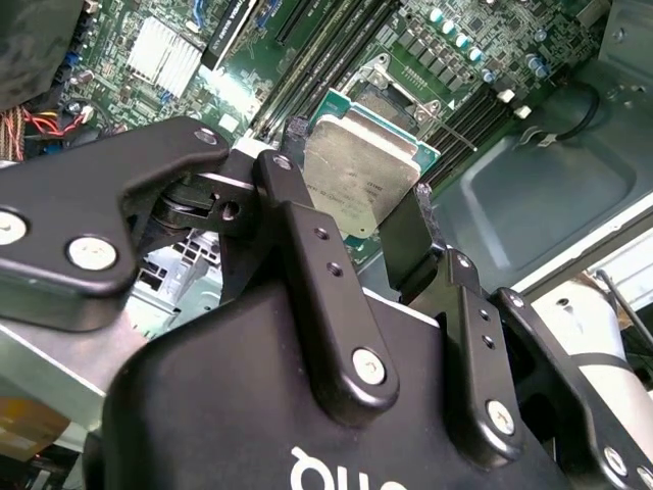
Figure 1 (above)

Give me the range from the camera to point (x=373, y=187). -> 151 mm
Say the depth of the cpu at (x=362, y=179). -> 149 mm
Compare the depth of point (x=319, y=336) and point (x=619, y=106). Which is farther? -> point (x=619, y=106)
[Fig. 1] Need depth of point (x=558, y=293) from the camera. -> 432 mm
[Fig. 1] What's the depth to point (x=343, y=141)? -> 138 mm
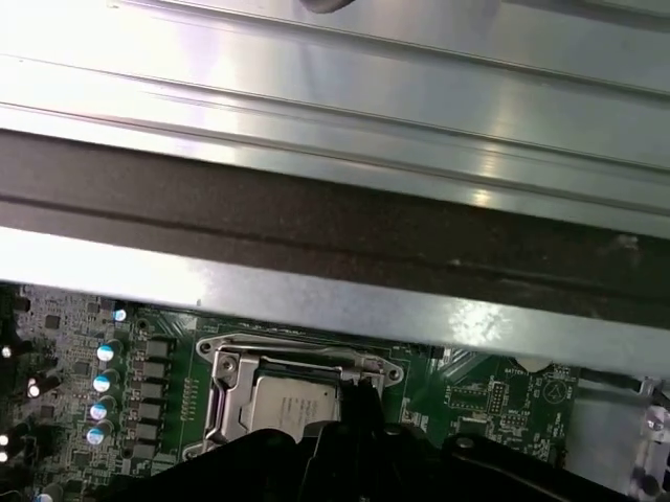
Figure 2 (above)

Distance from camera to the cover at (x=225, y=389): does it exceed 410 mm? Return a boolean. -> false
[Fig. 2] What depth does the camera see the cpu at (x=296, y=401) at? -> 199 mm
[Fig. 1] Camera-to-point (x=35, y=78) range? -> 266 mm
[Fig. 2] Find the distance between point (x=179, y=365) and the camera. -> 204 mm
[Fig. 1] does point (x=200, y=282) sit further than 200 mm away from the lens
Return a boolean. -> true
